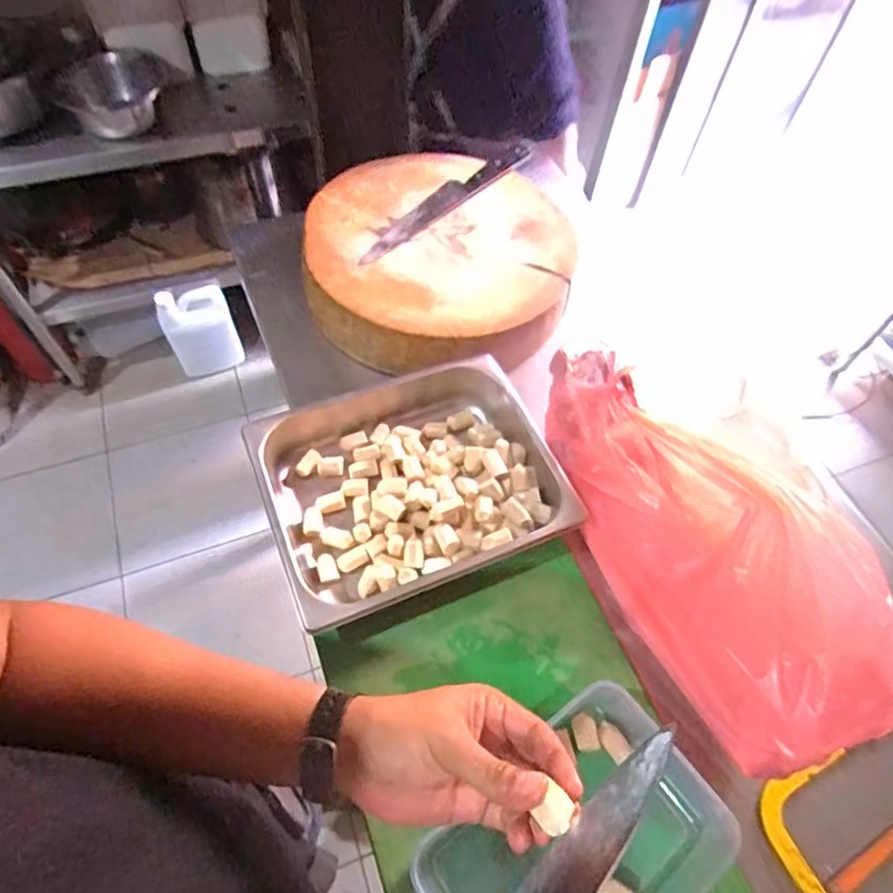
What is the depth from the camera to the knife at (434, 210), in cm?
89.2
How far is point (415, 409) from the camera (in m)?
0.679
